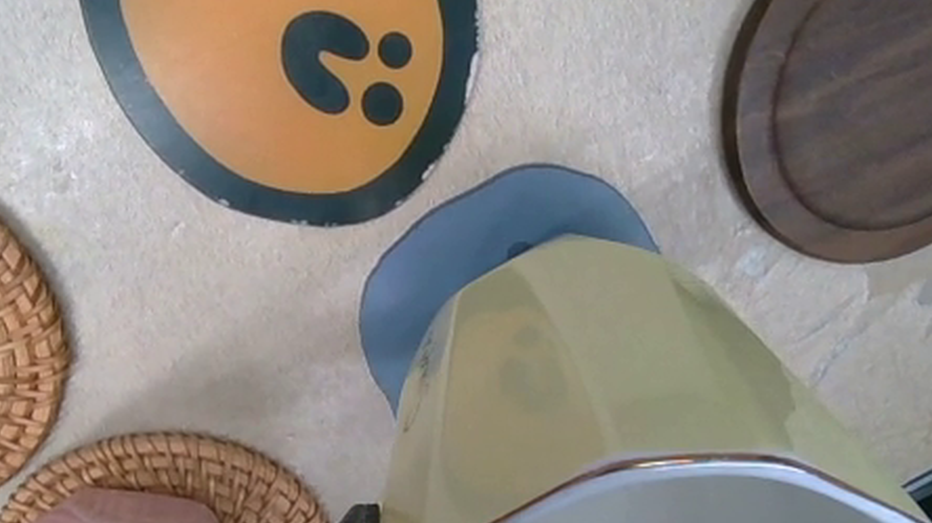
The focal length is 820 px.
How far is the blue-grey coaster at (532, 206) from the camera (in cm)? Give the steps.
Physical size ≈ 7.6 cm
Edges: (361, 342), (612, 189)
Size in the image = √((612 − 361)² + (342 − 189)²) = 294 px
Depth = focal length × physical size ÷ size in the image = 820 × 7.6 ÷ 294 = 21.2 cm
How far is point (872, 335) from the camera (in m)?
0.240
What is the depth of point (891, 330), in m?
0.240
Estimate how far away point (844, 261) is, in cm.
22.0
